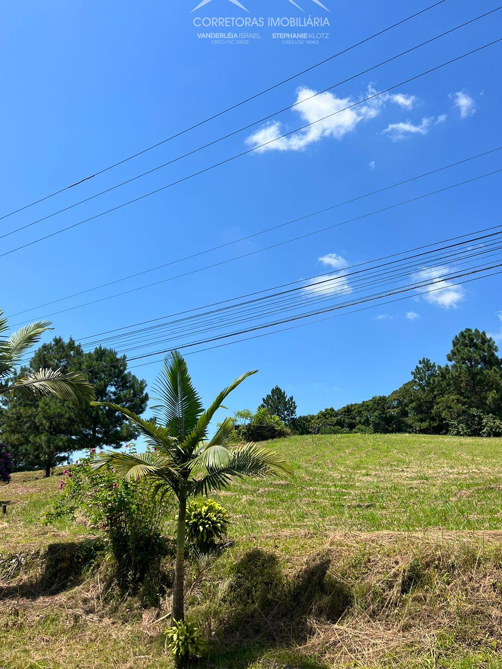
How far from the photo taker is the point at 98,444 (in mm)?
28865

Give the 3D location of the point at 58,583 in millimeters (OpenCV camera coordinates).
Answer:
(-4030, 5244, 9575)

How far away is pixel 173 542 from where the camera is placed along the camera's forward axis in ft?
31.0

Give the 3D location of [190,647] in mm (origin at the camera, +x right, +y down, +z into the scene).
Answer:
(-841, 4346, 6259)

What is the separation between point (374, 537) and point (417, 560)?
1013 millimetres

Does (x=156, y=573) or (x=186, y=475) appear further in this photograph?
(x=156, y=573)

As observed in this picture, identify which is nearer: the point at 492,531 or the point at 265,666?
the point at 265,666

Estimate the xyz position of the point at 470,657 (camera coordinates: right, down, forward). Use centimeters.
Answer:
(252, 372, 510)

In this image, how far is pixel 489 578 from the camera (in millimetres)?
5874

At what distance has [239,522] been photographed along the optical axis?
10.7 m

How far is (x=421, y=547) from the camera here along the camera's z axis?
6.61m

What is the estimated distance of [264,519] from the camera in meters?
10.8

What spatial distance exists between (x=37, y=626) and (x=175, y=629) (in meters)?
3.28

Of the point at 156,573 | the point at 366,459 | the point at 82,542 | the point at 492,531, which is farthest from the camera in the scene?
the point at 366,459

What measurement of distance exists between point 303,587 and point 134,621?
10.1ft

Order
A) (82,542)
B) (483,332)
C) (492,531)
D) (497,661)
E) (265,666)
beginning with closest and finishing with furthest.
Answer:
(497,661)
(265,666)
(492,531)
(82,542)
(483,332)

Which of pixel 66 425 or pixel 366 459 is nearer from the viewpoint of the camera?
pixel 366 459

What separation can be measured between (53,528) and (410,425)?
48.6m

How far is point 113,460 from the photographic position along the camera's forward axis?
7324 millimetres

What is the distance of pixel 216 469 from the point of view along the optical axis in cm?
700

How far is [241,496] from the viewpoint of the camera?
14.3 meters

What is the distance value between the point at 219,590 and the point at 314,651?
82.4 inches

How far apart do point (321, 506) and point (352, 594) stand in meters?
5.03
